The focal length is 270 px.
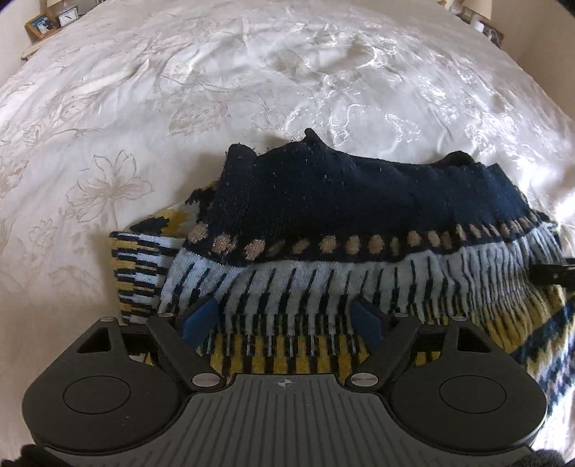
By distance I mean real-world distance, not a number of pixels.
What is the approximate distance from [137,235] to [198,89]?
0.175 meters

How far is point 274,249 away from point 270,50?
302 mm

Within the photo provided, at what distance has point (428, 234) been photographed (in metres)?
0.160

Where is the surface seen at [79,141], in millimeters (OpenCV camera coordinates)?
(-192, -94, 184)

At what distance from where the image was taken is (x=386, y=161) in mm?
205

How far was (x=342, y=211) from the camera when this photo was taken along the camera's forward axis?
160 mm

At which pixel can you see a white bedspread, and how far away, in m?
(151, 119), 0.202 m

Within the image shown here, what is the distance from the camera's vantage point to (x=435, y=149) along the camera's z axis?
0.233m

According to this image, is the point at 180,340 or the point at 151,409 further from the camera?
the point at 180,340

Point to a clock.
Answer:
(68, 15)

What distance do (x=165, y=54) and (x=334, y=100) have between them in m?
0.240

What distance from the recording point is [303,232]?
15.4 cm

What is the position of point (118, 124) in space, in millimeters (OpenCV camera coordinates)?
(-153, -109, 197)

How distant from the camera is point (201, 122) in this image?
20.3 cm

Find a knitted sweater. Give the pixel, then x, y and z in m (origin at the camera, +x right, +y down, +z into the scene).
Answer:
(341,230), at (0.035, -0.007, 0.158)

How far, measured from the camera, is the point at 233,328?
133 millimetres

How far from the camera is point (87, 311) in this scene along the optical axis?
5.03 inches

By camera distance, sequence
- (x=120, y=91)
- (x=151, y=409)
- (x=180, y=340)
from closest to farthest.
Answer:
(x=151, y=409) < (x=180, y=340) < (x=120, y=91)

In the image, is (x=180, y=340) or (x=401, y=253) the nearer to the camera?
(x=180, y=340)

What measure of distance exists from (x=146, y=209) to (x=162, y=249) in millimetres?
42
